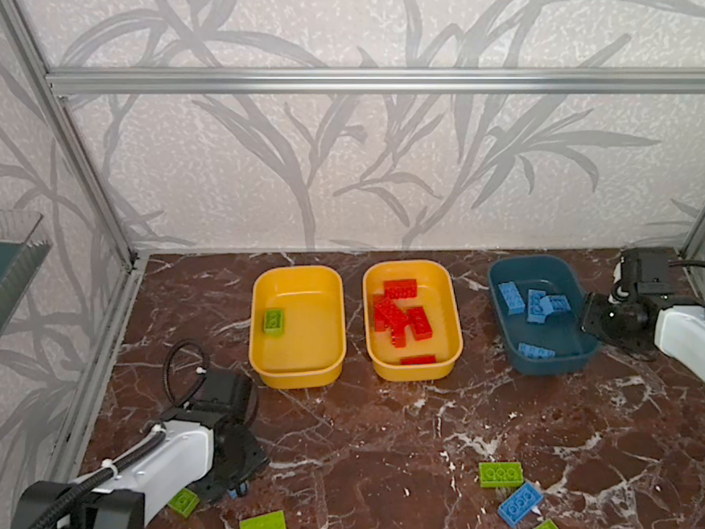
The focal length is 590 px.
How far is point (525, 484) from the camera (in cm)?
89.8
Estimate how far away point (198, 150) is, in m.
1.083
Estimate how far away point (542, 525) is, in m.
0.860
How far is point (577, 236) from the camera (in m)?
1.251
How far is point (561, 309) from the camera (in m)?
1.091
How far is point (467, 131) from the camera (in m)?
1.062
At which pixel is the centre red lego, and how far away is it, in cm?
(383, 307), 107.2 cm
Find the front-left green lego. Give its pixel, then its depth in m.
(271, 526), 0.861 m
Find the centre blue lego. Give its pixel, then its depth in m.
(519, 504), 0.881 m
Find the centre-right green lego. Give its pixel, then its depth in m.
(492, 474), 0.908 m
